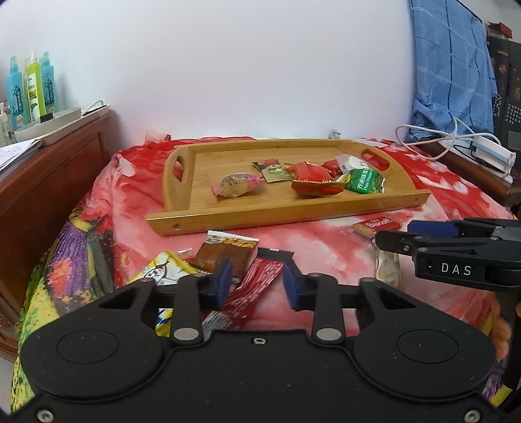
Looking at the pink packet seen at 235,185, how wide is it in m? Round it. -> about 0.03 m
Of the red snack packet seen at 263,277 and the green packet seen at 363,181, which sits deeper in the scene? -> the green packet
What is the longest measurement of the pink packet seen at 235,185 in m? Round it. -> about 0.06 m
Of the wooden tray seen at 277,221 and the yellow packet seen at 162,270, which one is farther from the camera? -> the wooden tray
Report the depth value at the red bag seen at 314,182. Answer in m. Round it. -> about 0.27 m
